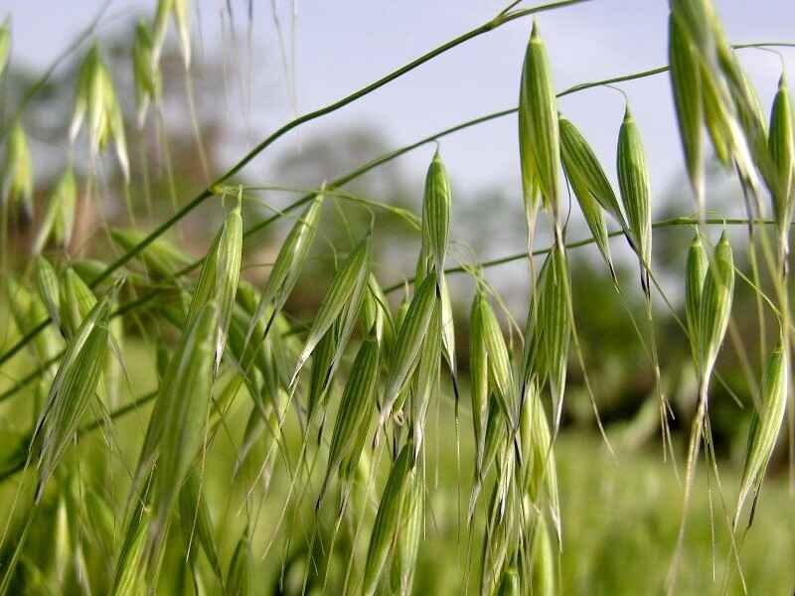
Looking through the camera, the green oat seed head located at (71, 391) is about 0.15 m away.
From the viewpoint of this photo, the striped green husk located at (181, 419) is 0.13 m away.
The 3D distance between the striped green husk located at (181, 419) and the point at (300, 224) comes to 0.04 m.
The picture puts the point at (300, 224) at a depth of 0.16 m.
Measured in 3D, the distance from the point at (218, 265) to the green oat seed head located at (71, 391) is 0.02 m.
Along the camera's viewing axis, the point at (196, 337) is 0.13 m out.
The range from the camera to the point at (299, 243) is 0.16 m.
